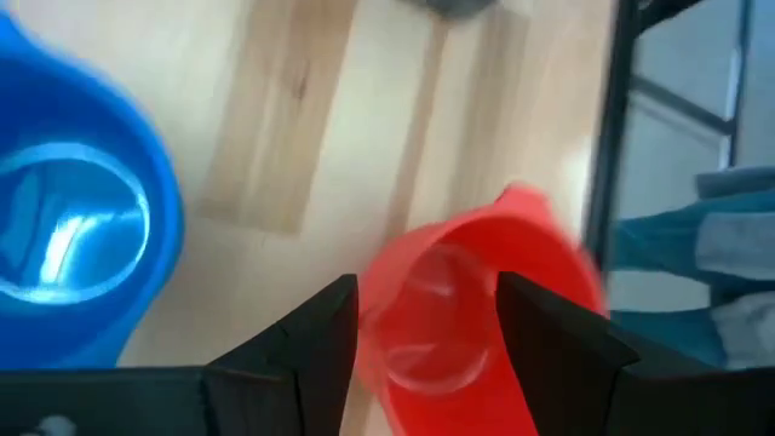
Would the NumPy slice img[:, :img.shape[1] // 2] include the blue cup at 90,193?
yes

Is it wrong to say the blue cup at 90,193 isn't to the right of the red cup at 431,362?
no

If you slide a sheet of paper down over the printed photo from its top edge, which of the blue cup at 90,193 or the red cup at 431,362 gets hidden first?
the blue cup

